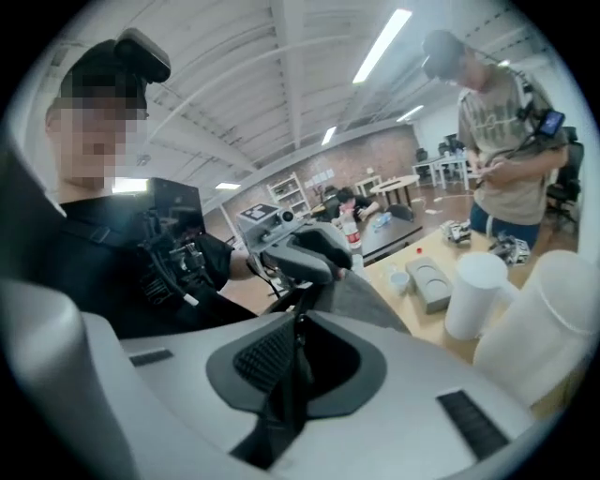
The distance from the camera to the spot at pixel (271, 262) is 177 mm.
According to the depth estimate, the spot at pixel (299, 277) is 151 mm from the camera.
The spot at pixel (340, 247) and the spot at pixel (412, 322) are 518 mm apart.
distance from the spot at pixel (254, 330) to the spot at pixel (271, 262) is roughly 111 mm
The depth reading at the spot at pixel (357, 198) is 1763 mm.
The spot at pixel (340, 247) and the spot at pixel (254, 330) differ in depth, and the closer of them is the spot at pixel (254, 330).
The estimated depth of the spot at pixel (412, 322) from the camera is 391 mm.
